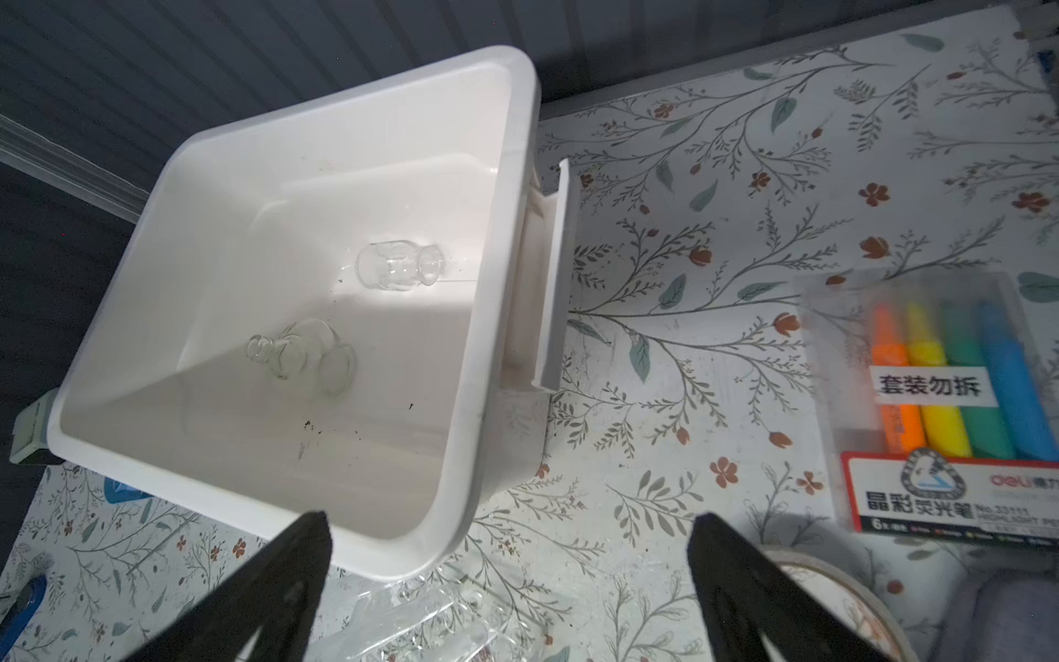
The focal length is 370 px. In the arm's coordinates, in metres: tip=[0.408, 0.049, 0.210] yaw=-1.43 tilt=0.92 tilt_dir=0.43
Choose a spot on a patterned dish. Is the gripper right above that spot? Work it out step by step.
Patterned dish: pixel (830, 591)
Going straight down, the gripper lands at: (603, 503)
Gap right in the picture ≈ 0.121 m
Gap up in the picture ≈ -0.041 m
Picture right, in the arm's axes = (cos(yaw), sin(yaw)) = (cos(-1.43), sin(-1.43)) = (0.140, -0.990)
Picture up, in the arm's axes = (-sin(yaw), cos(yaw)) = (0.990, 0.140)
Move = gap right * picture right + gap up * picture up = 0.121 * (0.140, -0.990) + (-0.041) * (0.990, 0.140) = (-0.024, -0.126) m
Target = tip + move = (0.408, 0.049) + (-0.024, -0.126) = (0.384, -0.077) m
Distance to move = sqrt((-0.024)^2 + (-0.126)^2) = 0.128 m
Lined up (within 0.02 m)? 0.128 >= 0.02, so no
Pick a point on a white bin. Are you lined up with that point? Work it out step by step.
White bin: pixel (503, 171)
Going straight down, the gripper lands at: (603, 503)
Gap right in the picture ≈ -0.009 m
Gap up in the picture ≈ 0.134 m
Picture right, in the arm's axes = (cos(yaw), sin(yaw)) = (cos(-1.43), sin(-1.43)) = (0.140, -0.990)
Picture up, in the arm's axes = (-sin(yaw), cos(yaw)) = (0.990, 0.140)
Move = gap right * picture right + gap up * picture up = -0.009 * (0.140, -0.990) + 0.134 * (0.990, 0.140) = (0.131, 0.028) m
Target = tip + move = (0.408, 0.049) + (0.131, 0.028) = (0.539, 0.077) m
Distance to move = sqrt(0.131^2 + 0.028^2) = 0.134 m
Lined up (within 0.02 m)? 0.134 >= 0.02, so no
